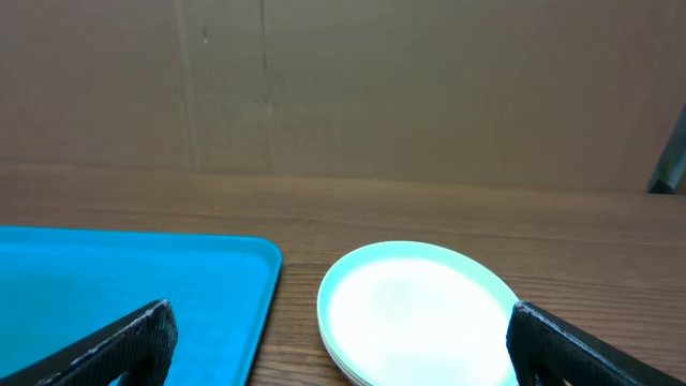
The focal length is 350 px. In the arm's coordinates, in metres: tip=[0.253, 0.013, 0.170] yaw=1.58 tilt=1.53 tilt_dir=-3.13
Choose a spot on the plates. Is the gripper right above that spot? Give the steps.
Plates: at (418, 312)
Spot straight below the gripper: below the image
Error right in the image ≈ 0.076 m
Error up in the image ≈ 0.171 m
Image right, in the arm's axes = (cos(yaw), sin(yaw)) = (cos(1.58), sin(1.58)) = (-0.009, 1.000)
Image up, in the arm's axes = (-sin(yaw), cos(yaw)) = (-1.000, -0.009)
Move = error right × image right + error up × image up = 0.076 × (-0.009, 1.000) + 0.171 × (-1.000, -0.009) = (-0.172, 0.074) m
New position = tip + move = (0.253, 0.013) + (-0.172, 0.074) = (0.081, 0.087) m
Distance to move = √((-0.172)² + 0.074²) = 0.187 m
Lined up (within 0.02 m)? 0.187 ≥ 0.02, so no
